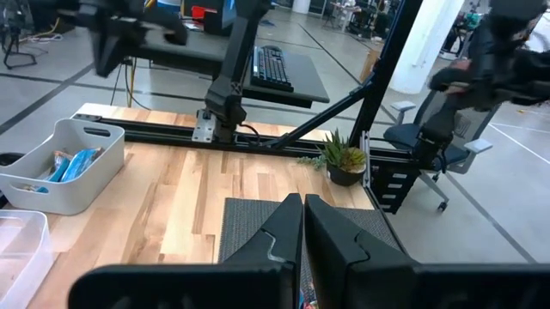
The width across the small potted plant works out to one hundred seventeen millimetres.
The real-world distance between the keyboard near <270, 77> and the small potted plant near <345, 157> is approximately four hundred ninety-five millimetres.
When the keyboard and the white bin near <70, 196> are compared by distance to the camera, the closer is the white bin.
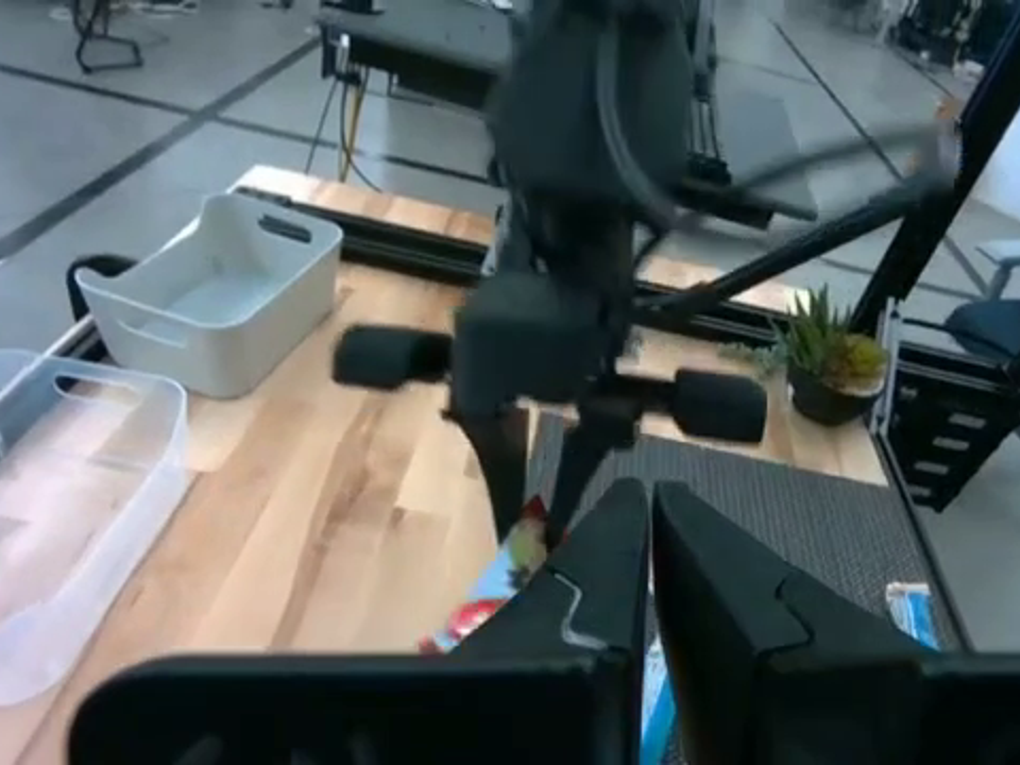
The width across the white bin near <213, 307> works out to two hundred twenty millimetres.
